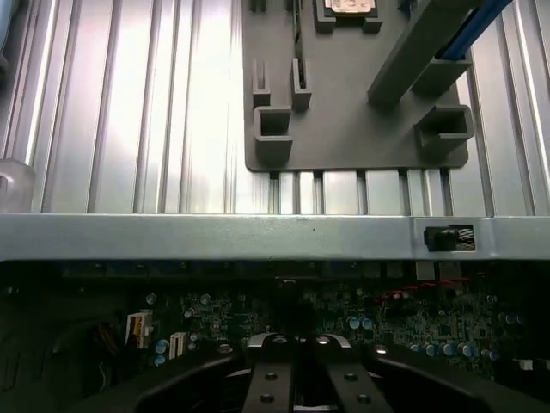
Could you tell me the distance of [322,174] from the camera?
0.314 m

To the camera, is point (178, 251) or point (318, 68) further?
point (318, 68)

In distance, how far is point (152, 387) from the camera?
81 millimetres

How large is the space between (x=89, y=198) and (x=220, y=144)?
12.6 cm

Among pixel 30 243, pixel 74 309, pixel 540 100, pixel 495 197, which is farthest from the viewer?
pixel 540 100

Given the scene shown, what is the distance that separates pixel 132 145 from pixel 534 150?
1.269 feet

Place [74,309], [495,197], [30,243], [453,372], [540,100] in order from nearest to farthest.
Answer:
[453,372] < [30,243] < [74,309] < [495,197] < [540,100]

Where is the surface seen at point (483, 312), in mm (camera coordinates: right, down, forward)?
(169, 82, 270)

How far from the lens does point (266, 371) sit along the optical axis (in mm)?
89

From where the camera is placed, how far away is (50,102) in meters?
0.318

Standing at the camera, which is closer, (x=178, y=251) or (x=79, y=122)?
(x=178, y=251)

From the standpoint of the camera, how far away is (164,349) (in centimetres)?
24.8

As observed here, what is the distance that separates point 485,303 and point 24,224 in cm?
31.1

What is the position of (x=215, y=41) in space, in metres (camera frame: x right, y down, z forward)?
(-0.061, -0.173, 0.345)

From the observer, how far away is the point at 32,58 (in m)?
0.329

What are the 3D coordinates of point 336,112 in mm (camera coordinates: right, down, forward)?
(59, -94, 322)

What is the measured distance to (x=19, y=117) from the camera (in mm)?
312

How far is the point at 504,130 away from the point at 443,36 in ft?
0.495

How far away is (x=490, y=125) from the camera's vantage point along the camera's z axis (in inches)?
13.05

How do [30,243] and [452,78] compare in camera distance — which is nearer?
[30,243]

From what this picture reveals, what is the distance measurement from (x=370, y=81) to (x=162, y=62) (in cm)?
20.8

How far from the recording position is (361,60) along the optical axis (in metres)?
0.336

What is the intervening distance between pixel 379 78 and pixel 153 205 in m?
0.228
